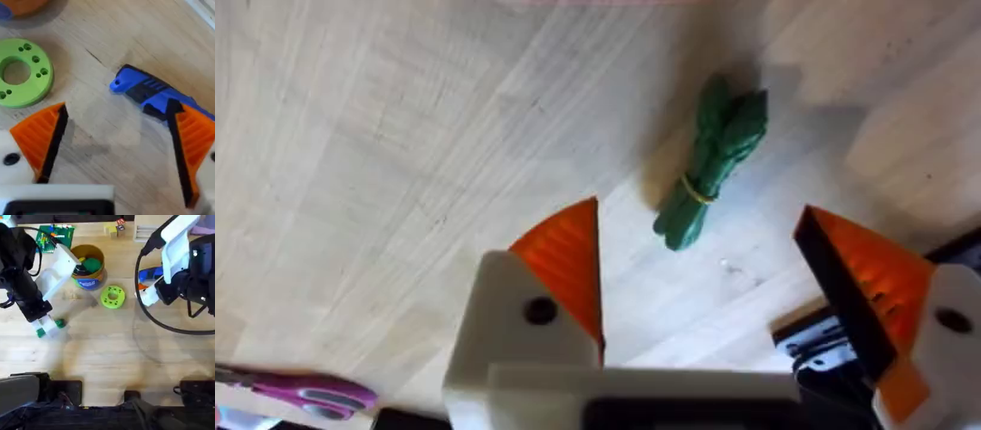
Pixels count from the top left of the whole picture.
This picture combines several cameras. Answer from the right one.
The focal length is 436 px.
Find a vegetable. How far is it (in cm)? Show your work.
Position in the image: (712, 161)
Edge pixels: (683, 249), (739, 96)
Span in the image = sqrt((739 - 683)**2 + (249 - 96)**2) = 163 px
True span ~ 7.9 cm
Depth = focal length * true span / span in the image = 436 * 7.9 / 163 = 21.1 cm
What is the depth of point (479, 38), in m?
0.195
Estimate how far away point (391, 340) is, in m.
0.338
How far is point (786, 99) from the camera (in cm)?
21.1
